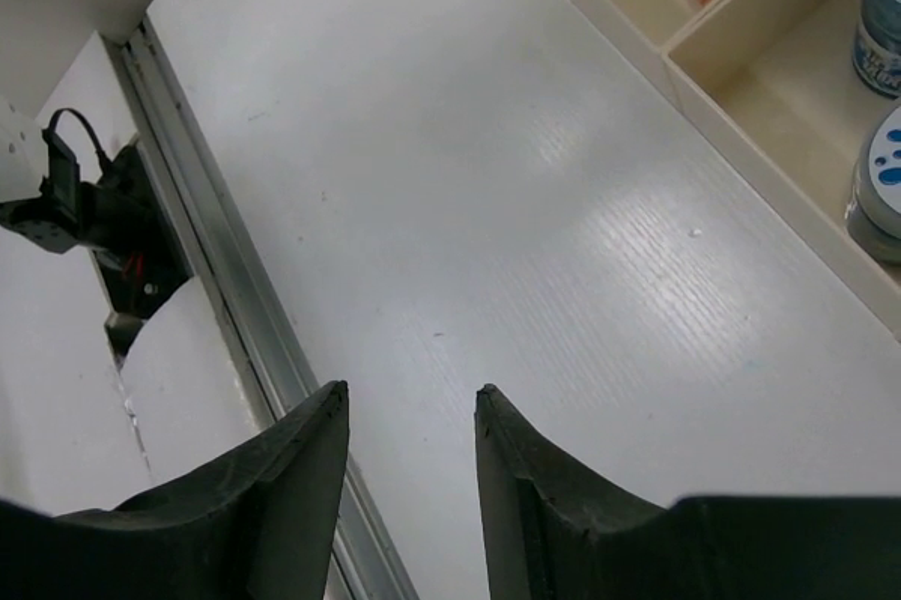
Is the pale beige tray @ (755, 68) to the gripper's left or to its right? Right
Distance the end effector must still advance to come level with the pale beige tray @ (755, 68)? Answer in mm. Roughly is fine. Say it as you would aloud. Two hundred thirty-nine millimetres
